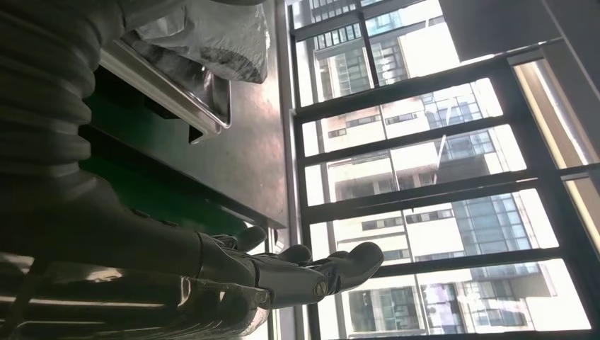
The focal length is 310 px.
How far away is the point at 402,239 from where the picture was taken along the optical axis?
2.680 metres

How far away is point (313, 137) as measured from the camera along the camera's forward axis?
3.243 meters

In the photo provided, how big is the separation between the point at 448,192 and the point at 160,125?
262.4cm

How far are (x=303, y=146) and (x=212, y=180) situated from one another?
279.8 centimetres

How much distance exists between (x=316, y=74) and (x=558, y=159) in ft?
7.725

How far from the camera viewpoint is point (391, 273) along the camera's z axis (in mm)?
2662

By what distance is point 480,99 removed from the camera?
262.8 cm

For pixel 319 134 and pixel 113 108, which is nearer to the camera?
pixel 113 108

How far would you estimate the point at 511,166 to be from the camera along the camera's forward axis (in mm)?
2420

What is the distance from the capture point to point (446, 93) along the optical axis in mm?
2754

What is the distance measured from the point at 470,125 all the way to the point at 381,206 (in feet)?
3.417

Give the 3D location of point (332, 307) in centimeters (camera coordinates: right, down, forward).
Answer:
(30.6, 120.6, 273.6)

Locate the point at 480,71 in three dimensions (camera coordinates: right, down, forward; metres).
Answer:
(1.602, -0.901, 2.670)

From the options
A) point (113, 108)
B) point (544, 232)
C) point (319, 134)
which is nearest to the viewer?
point (113, 108)

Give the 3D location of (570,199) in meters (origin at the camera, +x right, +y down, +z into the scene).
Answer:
(1.984, 0.187, 2.201)

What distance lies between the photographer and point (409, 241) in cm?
265.2

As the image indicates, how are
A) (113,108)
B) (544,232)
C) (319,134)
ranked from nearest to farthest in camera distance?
(113,108) < (544,232) < (319,134)

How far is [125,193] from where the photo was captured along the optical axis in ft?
1.216

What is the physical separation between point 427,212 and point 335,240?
885 mm

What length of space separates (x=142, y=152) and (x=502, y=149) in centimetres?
282.4

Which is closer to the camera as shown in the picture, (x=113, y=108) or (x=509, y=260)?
(x=113, y=108)

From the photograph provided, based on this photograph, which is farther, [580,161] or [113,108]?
[580,161]

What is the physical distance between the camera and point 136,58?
0.847ft
